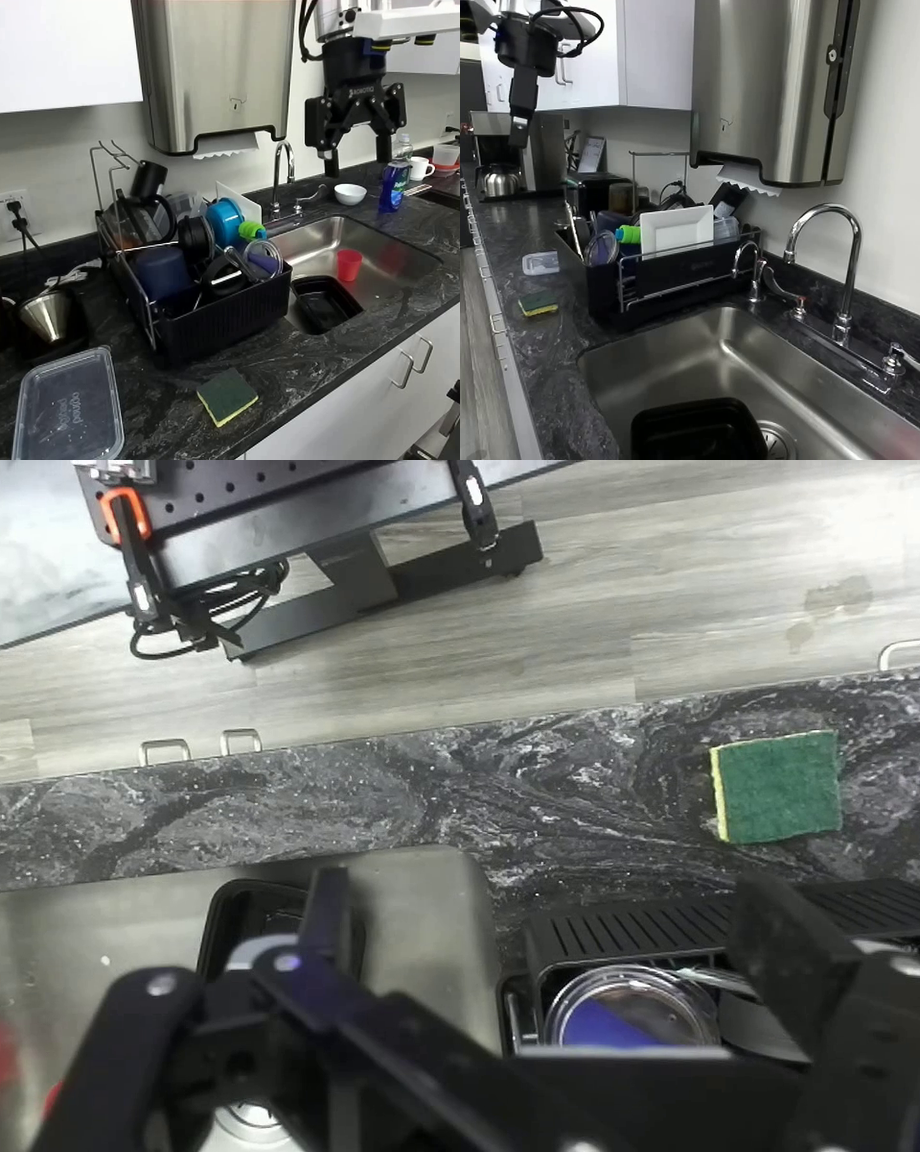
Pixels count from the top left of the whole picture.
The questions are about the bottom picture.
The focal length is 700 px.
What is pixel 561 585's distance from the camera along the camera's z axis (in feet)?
4.56

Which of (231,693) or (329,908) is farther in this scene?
(231,693)

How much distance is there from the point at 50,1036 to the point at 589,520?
1.23m

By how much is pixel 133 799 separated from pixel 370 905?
0.26 m

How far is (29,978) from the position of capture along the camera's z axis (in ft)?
2.30

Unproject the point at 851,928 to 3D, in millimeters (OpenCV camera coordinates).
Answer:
(209, 66, 391)

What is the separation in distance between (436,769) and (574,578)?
98.0 cm

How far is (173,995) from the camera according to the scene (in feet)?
0.33

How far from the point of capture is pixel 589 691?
4.644 ft

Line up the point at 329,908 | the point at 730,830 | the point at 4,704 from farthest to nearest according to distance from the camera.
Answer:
1. the point at 4,704
2. the point at 730,830
3. the point at 329,908

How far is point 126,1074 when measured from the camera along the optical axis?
86 millimetres

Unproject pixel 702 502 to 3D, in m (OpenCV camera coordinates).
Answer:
(0.449, -0.565, 1.348)

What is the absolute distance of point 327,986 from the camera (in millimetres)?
107

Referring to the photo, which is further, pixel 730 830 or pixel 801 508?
pixel 801 508

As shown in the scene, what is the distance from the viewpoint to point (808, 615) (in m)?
1.36

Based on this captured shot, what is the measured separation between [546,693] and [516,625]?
148mm

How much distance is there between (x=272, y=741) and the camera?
1458 millimetres

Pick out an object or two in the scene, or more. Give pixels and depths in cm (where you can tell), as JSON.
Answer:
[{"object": "sponge", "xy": [778, 787], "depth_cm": 51.1}, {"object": "clear lid", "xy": [630, 1008]}]
